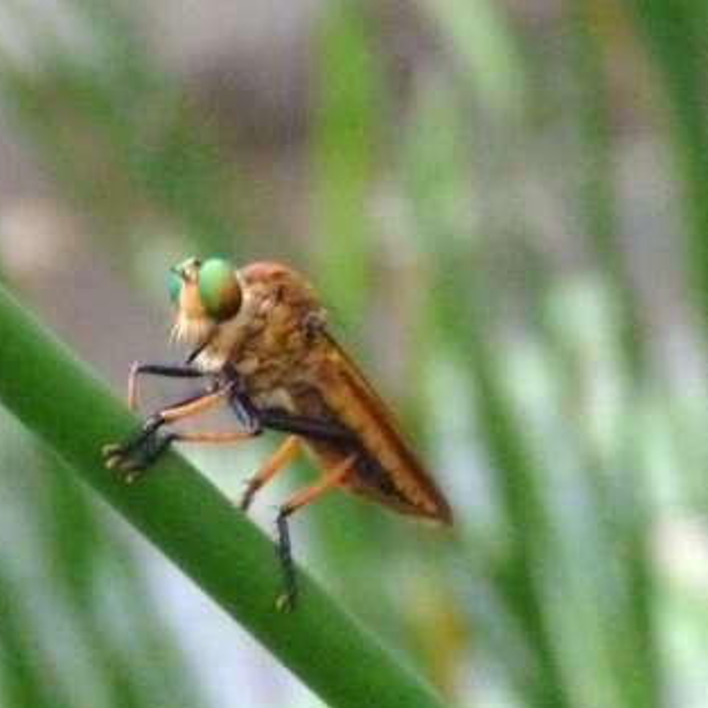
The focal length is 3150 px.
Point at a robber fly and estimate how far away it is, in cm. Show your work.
Position in the image: (280, 393)
Opposite edges: (172, 289), (447, 524)
Apparent size = sqrt((447 - 172)^2 + (524 - 289)^2) = 362 px
Real size: about 2.0 cm
Depth = focal length * real size / apparent size = 3150 * 2.0 / 362 = 17.4 cm
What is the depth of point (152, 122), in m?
0.205
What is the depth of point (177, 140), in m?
0.201
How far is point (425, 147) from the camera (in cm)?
22.5
